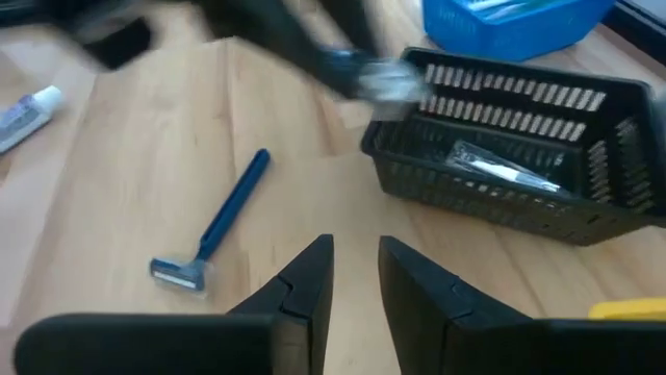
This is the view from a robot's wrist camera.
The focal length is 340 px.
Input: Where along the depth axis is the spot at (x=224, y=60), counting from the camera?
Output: 35.1 cm
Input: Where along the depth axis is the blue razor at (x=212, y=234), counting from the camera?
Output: 21.8 cm
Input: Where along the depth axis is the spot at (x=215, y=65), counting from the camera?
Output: 34.8 cm
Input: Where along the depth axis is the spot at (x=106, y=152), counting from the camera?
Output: 28.0 cm
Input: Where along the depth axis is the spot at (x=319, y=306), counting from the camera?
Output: 6.9 cm
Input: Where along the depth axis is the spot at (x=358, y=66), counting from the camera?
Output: 13.9 cm
